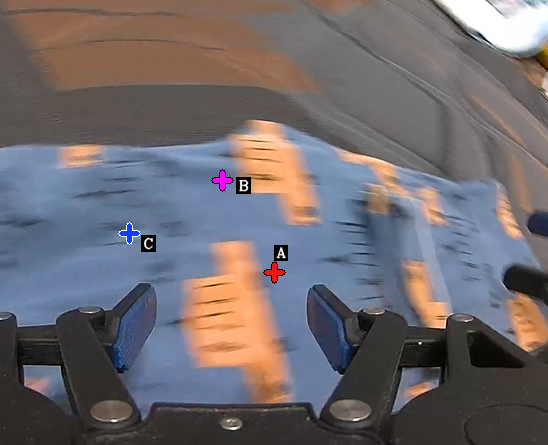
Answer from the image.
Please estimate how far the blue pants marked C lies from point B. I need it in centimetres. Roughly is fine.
7cm
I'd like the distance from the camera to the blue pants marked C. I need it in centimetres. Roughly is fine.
22cm
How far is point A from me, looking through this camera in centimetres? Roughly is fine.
24cm
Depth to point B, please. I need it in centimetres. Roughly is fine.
26cm
